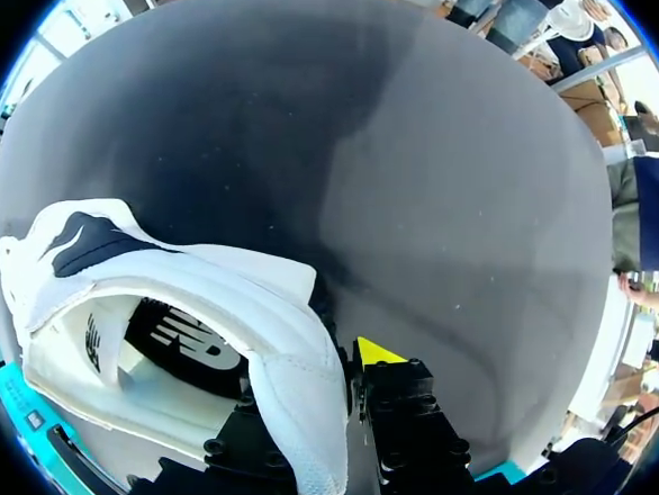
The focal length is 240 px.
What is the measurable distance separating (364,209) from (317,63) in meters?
0.12

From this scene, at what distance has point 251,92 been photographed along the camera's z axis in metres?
0.14

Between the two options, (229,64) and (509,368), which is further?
(509,368)

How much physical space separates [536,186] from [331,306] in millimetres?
245

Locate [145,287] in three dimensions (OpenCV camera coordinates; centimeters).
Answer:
(-6.3, 1.4, 6.3)

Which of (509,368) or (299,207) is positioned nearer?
(299,207)

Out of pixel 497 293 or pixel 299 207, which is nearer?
pixel 299 207

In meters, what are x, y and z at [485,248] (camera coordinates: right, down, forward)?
(0.129, 0.001, 0.167)

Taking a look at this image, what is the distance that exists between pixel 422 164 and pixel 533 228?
0.480 ft

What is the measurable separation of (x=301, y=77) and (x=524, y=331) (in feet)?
1.04

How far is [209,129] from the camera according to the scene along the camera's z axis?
140 mm

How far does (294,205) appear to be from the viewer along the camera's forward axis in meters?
0.15

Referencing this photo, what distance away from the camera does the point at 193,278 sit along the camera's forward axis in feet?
0.22

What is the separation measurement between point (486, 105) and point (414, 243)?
0.552 ft

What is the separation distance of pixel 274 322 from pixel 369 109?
156mm

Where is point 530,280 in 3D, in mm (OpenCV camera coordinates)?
(203, 34, 176)

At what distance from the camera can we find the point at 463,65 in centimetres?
16.3

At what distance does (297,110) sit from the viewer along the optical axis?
0.482 feet

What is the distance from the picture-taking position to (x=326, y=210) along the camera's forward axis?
15.1 centimetres

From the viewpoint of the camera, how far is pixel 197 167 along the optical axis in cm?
14.0

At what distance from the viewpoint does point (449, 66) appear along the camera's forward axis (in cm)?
16.0
